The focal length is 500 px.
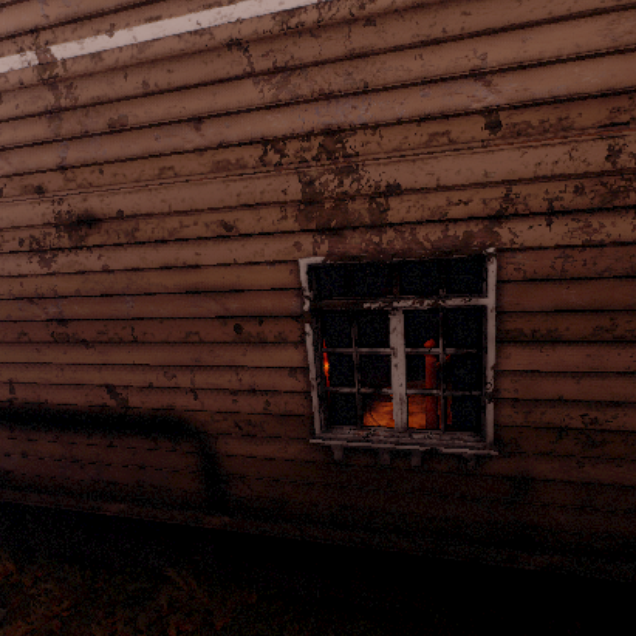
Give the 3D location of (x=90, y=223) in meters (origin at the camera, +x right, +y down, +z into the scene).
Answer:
(-1.94, -0.78, 4.39)

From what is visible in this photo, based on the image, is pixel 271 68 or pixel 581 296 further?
pixel 271 68

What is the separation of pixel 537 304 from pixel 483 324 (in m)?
0.38

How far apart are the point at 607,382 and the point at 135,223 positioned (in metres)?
3.81

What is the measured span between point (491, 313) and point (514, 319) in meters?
0.17

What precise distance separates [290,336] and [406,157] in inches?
62.2

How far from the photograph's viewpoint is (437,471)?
3822 millimetres

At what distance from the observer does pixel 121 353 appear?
4587 millimetres

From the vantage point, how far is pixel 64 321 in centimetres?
473

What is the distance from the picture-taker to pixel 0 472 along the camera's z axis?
18.1 feet

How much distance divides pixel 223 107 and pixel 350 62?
38.3 inches

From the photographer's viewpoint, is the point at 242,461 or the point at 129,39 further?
the point at 242,461

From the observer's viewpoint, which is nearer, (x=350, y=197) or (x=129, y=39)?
(x=350, y=197)

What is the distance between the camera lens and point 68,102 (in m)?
4.19

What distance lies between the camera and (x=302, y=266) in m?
3.81

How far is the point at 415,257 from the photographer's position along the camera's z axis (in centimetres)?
352

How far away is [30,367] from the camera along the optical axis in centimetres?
501

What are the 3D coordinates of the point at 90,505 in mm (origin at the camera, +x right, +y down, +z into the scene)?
(-2351, 1957, 5032)

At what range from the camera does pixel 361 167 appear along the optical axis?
11.6ft

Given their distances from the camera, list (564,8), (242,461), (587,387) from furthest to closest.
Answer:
1. (242,461)
2. (587,387)
3. (564,8)

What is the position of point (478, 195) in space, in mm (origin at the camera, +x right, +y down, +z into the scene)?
(1072, -792, 3344)

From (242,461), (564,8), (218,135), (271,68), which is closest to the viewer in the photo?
(564,8)

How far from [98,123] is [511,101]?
10.2 feet
